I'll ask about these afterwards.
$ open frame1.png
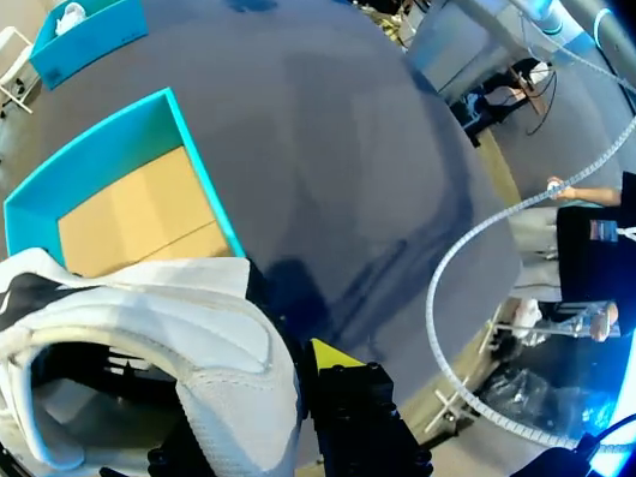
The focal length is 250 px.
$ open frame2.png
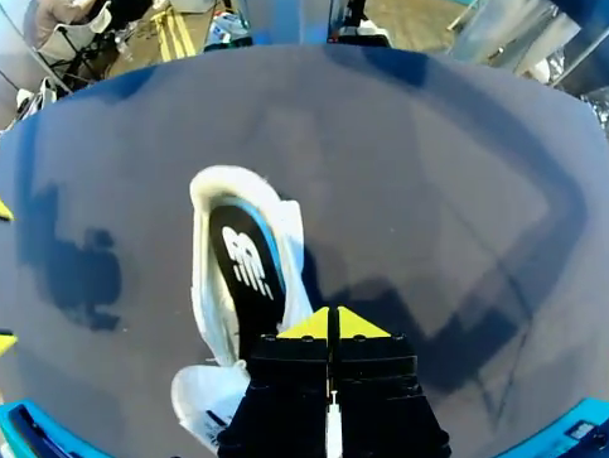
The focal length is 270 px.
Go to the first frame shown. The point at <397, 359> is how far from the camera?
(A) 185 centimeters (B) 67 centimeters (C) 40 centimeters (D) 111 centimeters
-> (C) 40 centimeters
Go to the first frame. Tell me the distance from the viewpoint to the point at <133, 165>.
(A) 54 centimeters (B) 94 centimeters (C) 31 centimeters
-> (C) 31 centimeters
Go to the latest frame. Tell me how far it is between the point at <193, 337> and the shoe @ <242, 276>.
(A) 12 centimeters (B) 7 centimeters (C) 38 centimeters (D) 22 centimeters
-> (A) 12 centimeters
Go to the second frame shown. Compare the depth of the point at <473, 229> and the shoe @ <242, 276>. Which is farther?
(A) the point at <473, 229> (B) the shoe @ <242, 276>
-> (A) the point at <473, 229>
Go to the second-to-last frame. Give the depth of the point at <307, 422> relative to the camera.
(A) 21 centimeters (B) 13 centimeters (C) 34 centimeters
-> (C) 34 centimeters
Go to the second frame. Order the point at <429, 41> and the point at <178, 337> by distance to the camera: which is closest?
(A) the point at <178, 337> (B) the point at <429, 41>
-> (A) the point at <178, 337>
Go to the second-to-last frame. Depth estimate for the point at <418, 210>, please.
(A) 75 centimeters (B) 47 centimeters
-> (B) 47 centimeters
